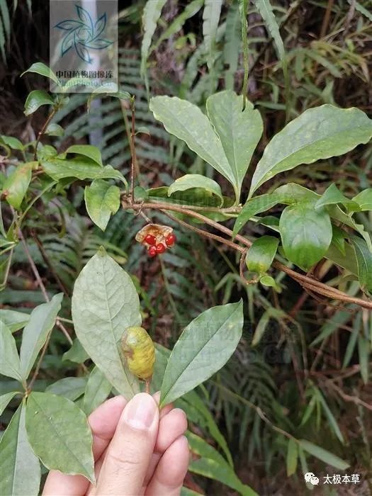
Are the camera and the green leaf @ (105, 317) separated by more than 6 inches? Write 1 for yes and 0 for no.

1

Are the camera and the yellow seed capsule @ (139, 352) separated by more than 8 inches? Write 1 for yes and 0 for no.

1

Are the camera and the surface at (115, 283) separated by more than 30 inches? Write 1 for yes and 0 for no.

0

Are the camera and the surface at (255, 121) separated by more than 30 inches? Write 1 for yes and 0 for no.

0

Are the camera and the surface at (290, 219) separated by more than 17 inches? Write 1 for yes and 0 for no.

0

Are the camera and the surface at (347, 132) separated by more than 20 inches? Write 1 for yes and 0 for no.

0

